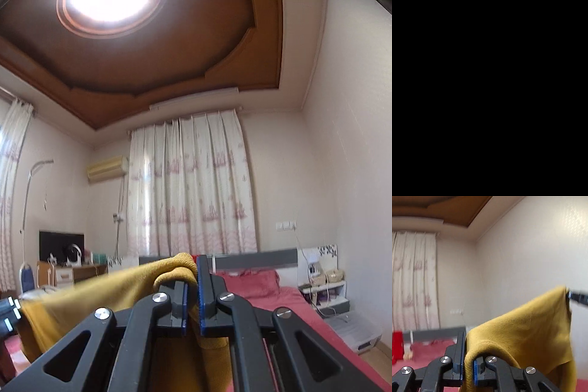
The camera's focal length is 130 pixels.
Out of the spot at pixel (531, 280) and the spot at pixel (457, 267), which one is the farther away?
the spot at pixel (457, 267)
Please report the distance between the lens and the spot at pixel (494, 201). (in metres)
~1.96m
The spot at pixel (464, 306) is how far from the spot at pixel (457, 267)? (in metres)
~0.80m
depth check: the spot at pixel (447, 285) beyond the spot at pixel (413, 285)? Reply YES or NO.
YES
